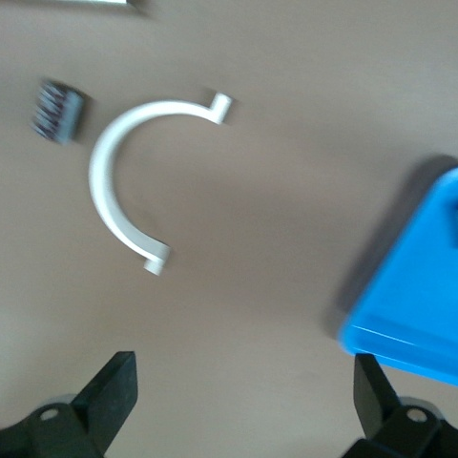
The white curved bracket would fall on which page of a book spread, left or right, if the image is printed mirrored? right
If grasping right here misses the white curved bracket, was the gripper too far to the right or left in the camera view? right
